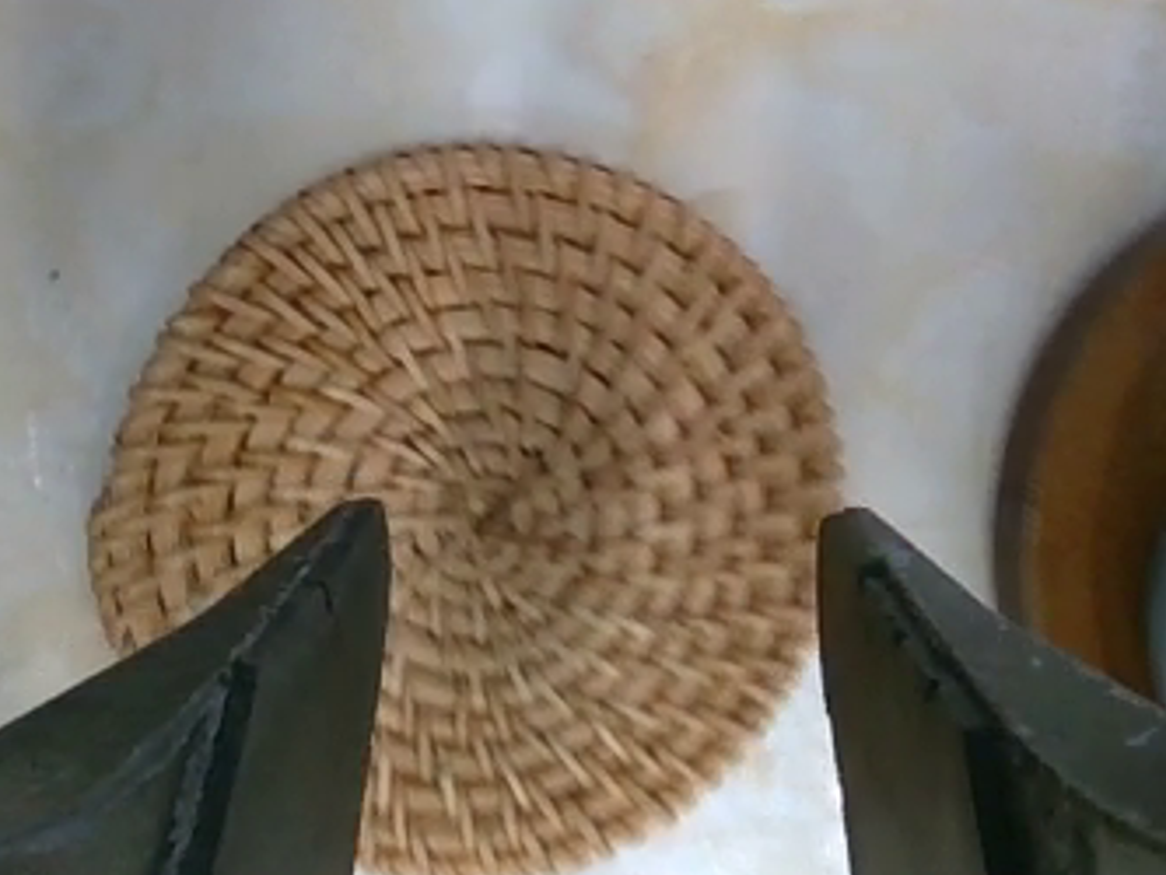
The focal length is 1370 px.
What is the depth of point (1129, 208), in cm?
19.9
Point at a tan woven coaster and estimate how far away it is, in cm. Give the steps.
Position in the image: (502, 341)
Edges: (220, 264), (752, 735)
Apparent span = √((752 - 220)² + (735 - 264)²) = 711 px
Real span ≈ 9.6 cm
Distance from the camera = focal length × real span / apparent span = 1370 × 9.6 / 711 = 18.5 cm
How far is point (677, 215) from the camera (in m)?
0.183
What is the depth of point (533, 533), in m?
0.182
